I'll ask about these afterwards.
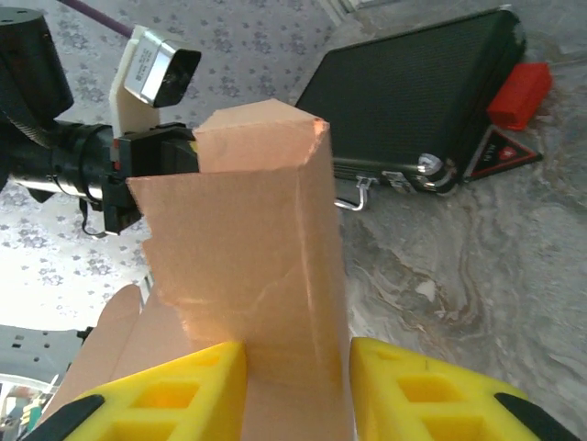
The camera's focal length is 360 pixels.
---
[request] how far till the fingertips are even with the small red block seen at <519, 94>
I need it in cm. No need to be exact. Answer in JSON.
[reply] {"value_cm": 30}
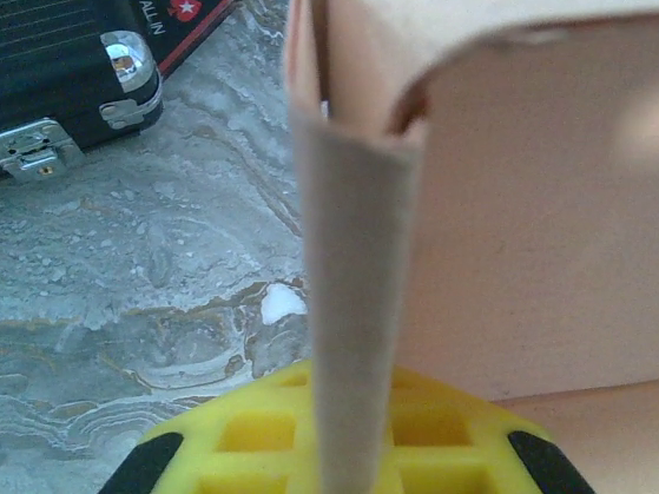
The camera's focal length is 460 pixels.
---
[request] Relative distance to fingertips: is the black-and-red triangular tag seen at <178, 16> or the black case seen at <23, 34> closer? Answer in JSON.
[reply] {"value": "black case"}
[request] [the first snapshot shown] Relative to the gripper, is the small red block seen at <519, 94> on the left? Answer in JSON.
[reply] {"value": false}
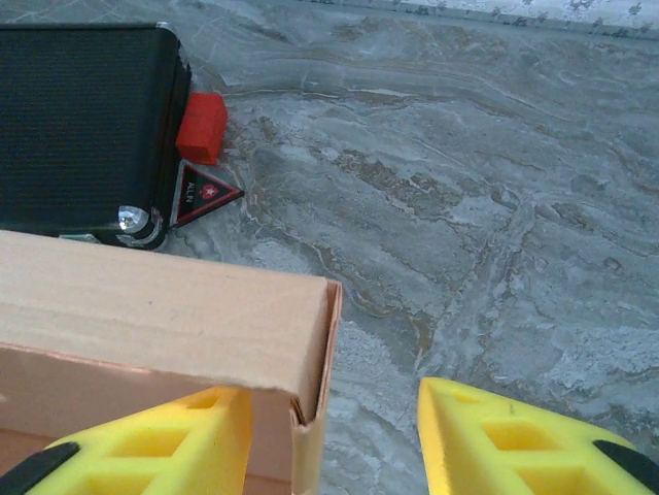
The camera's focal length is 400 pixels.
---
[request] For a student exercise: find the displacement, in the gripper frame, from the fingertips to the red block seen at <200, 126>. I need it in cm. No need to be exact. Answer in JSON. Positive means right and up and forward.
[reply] {"right_cm": -12, "up_cm": 2, "forward_cm": 30}
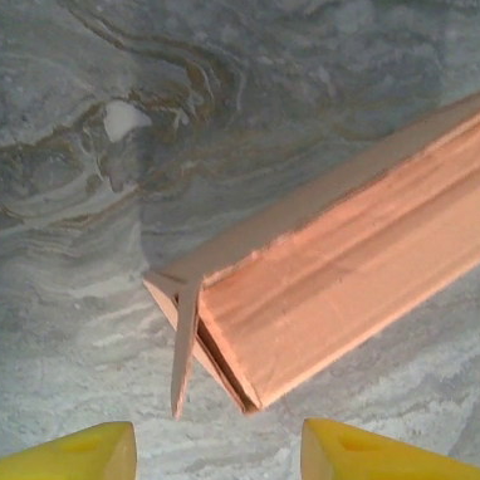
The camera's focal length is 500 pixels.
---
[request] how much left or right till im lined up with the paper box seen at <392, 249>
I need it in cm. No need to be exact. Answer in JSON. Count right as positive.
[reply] {"right_cm": 5}
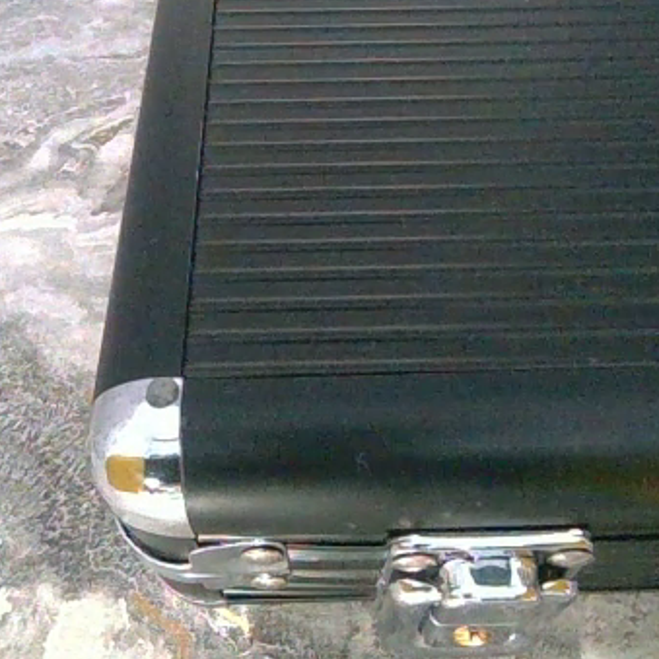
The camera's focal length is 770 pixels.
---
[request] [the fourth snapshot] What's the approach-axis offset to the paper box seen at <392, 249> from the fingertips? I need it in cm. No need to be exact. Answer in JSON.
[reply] {"value_cm": 6}
